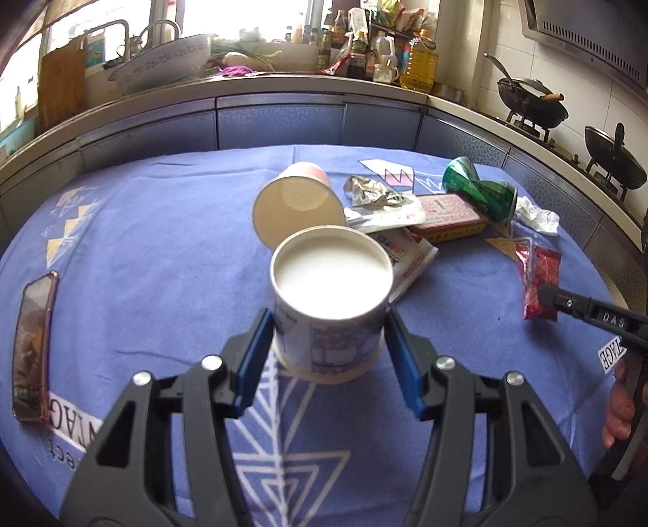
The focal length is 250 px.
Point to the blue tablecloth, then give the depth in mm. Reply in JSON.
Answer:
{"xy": [142, 251], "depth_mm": 197}

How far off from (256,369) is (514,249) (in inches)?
12.72

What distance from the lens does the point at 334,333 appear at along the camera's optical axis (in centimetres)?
9.3

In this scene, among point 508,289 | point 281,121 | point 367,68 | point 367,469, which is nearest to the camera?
point 367,469

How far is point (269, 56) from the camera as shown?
771mm

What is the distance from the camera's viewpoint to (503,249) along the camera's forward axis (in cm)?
25.8

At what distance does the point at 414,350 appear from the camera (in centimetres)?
8.4

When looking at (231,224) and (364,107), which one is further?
(364,107)

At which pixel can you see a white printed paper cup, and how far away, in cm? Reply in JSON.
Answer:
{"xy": [330, 279], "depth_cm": 10.3}

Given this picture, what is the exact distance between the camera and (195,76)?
52.7 cm

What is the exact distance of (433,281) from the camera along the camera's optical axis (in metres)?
0.210

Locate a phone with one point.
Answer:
(32, 348)

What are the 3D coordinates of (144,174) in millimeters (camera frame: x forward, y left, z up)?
(310, 300, 135)

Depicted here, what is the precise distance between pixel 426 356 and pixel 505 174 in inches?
22.76

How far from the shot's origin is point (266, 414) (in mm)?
123

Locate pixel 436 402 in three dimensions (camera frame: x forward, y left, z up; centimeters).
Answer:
(6.1, -3.3, -4.4)

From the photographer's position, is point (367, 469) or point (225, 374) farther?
point (367, 469)

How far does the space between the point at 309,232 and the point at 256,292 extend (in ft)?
0.291

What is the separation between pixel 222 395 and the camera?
6.4cm

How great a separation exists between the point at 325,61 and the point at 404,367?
1261 millimetres

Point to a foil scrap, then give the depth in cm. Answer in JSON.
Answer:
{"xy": [372, 191], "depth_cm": 24.5}

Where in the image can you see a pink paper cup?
[296,198]
